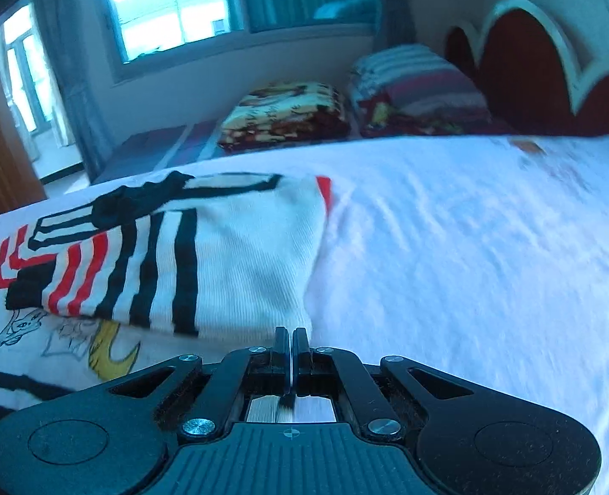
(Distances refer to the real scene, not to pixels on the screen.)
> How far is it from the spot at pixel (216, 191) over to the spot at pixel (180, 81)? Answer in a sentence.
Measured point to point, the spot at pixel (216, 191) and the spot at pixel (180, 81) are 1600 millimetres apart.
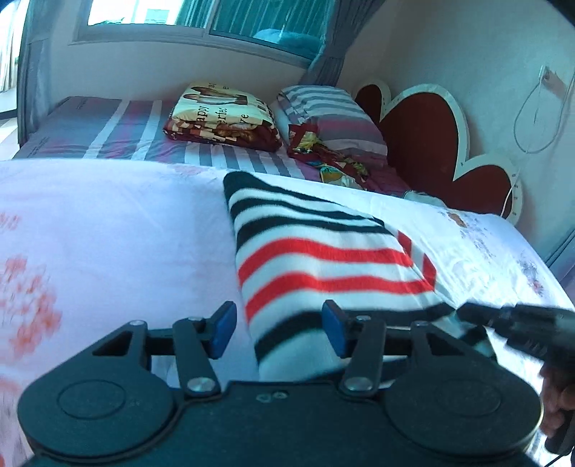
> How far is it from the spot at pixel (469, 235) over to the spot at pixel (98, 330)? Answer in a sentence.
Measured point to point, the spot at pixel (469, 235) and the spot at pixel (98, 330) are 710 millimetres apart.
